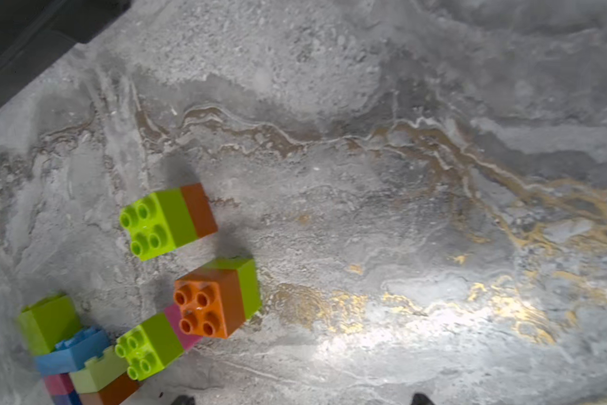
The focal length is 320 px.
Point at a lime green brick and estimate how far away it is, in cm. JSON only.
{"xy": [147, 346], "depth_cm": 21.1}
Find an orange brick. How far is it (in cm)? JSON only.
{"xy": [208, 289], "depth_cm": 17.4}
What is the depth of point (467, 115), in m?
0.14
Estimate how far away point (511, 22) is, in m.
0.13
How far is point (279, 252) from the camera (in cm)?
19.8
